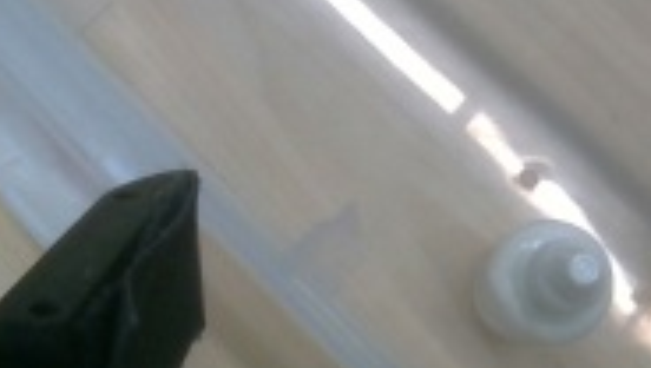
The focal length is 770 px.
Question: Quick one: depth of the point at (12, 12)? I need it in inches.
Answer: 6.2 in or so.

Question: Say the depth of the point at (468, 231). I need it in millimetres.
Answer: It's roughly 243 mm from the lens.

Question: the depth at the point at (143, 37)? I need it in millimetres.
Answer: The point at (143, 37) sits about 264 mm away.

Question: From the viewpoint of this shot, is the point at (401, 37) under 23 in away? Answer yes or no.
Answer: yes

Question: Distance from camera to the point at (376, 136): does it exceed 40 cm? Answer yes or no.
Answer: no

